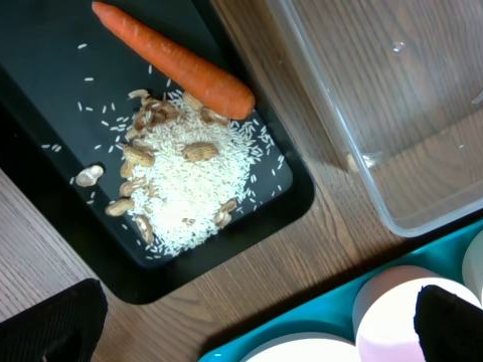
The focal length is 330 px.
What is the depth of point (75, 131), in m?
0.263
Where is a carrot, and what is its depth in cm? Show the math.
Pixel: (221, 92)
Edges: (98, 18), (251, 110)
Size in pixels = √((251 - 98)² + (110 - 18)²) = 179 px
Real size ≈ 12.8 cm
Distance = focal length · real size / size in pixels = 330 · 12.8 / 179 = 23.6 cm
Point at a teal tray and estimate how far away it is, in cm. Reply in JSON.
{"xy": [324, 316], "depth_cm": 33.5}
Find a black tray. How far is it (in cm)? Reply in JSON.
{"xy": [15, 69], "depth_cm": 24.7}
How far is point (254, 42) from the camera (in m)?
0.258
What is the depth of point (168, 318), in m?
0.326
